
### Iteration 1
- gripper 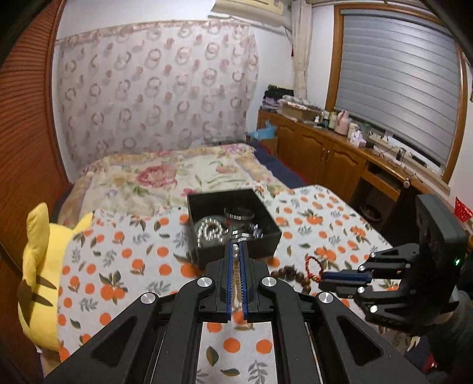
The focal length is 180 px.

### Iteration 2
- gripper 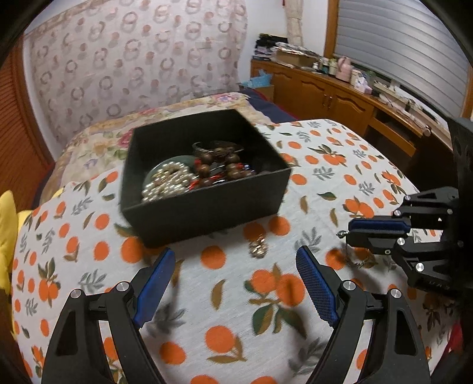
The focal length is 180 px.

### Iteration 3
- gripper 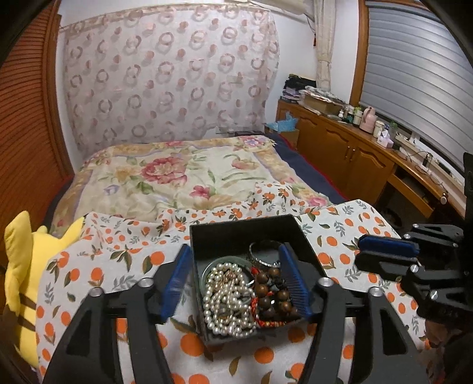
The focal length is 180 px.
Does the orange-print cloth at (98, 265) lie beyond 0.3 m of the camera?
nope
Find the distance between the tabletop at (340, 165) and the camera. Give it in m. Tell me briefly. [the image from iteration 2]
The tabletop at (340, 165) sits about 0.24 m away.
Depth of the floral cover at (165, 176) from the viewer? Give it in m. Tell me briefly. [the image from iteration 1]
Somewhere near 1.03 m.
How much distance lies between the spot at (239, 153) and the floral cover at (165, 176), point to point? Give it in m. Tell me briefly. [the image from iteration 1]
That's roughly 0.62 m.
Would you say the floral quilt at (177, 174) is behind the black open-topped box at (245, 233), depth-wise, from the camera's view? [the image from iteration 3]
yep
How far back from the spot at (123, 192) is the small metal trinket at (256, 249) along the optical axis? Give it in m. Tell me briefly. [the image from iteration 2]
0.04 m, approximately.
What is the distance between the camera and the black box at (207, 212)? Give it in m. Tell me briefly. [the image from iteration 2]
I'd estimate 0.13 m.
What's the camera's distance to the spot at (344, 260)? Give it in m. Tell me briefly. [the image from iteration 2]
About 0.14 m.
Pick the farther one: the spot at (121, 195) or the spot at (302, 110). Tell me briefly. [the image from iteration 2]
The spot at (302, 110) is deeper.
